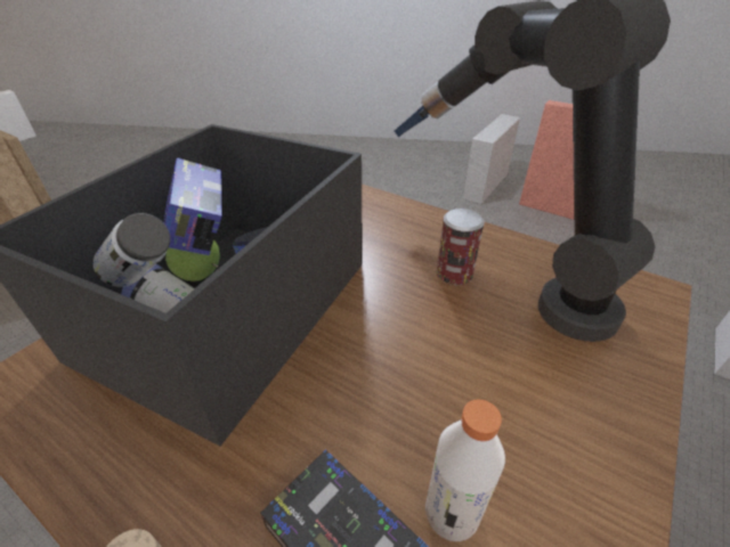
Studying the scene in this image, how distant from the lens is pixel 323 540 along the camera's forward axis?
15.81 inches

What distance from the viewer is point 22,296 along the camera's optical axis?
0.515 m

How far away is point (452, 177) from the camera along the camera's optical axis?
2.586 m

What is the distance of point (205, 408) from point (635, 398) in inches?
21.70

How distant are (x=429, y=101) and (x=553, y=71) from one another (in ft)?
0.959

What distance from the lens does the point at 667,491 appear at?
0.473m

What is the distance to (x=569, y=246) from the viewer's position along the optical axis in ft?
1.942

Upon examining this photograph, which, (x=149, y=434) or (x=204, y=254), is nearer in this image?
(x=149, y=434)

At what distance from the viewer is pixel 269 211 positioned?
2.655 feet

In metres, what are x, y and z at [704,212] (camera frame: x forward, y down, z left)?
(2.256, -0.327, -1.820)

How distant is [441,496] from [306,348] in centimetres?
30.7

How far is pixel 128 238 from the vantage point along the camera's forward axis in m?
0.478

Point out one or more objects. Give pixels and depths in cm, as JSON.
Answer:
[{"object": "box", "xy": [193, 206], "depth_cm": 54.4}, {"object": "jar", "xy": [131, 250], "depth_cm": 47.7}, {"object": "can", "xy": [459, 246], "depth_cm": 69.0}, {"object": "bottle", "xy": [465, 472], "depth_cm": 35.2}]

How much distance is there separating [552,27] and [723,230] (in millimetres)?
2273

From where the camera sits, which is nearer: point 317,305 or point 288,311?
point 288,311

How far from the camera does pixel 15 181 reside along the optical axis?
1412 millimetres

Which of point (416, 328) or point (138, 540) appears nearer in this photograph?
point (138, 540)

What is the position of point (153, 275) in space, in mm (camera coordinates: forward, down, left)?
(596, 2, 300)
